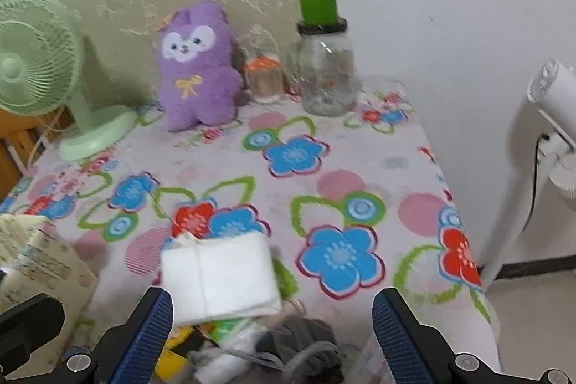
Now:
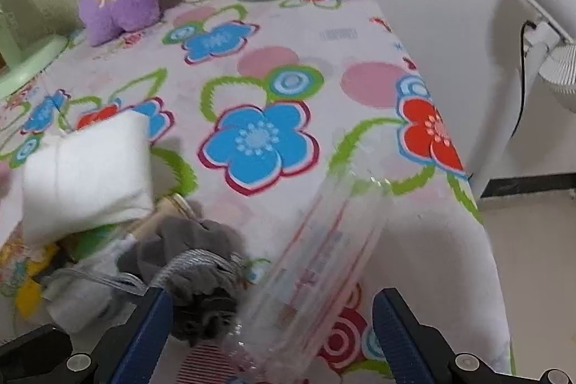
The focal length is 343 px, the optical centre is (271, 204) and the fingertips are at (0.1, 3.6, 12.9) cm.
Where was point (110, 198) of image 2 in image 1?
[252, 301]
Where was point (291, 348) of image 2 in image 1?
out of view
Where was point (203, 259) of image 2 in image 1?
[328, 347]
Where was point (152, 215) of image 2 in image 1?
[280, 313]
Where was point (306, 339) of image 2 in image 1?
out of view
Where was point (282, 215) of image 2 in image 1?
[362, 315]
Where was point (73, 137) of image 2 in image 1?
[210, 246]
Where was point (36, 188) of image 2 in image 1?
[180, 284]
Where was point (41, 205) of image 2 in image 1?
[188, 299]
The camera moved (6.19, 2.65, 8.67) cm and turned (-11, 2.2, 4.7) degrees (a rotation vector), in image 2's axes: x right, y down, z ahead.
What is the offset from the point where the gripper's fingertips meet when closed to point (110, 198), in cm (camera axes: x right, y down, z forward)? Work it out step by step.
In image 1: (252, 301)
Lens distortion: too large to triangulate
Estimated depth ≈ 15.7 cm
Right of the camera ≈ -8.0 cm
Down from the camera ≈ -0.3 cm
Offset = (right, down, depth) - fingertips = (-8.0, -0.3, 15.7) - (0.1, 3.6, 12.9) = (-8.1, -3.9, 2.8) cm
Between the fingers? no
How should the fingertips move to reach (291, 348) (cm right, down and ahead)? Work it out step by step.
In image 1: out of view, so can't triangulate
Estimated depth ≈ 12.6 cm
Right of the camera ≈ 0.8 cm
Down from the camera ≈ 5.6 cm
Offset = (right, down, depth) - fingertips = (0.8, 5.6, 12.6) - (0.1, 3.6, 12.9) = (0.7, 2.0, -0.3) cm
Between the fingers? no
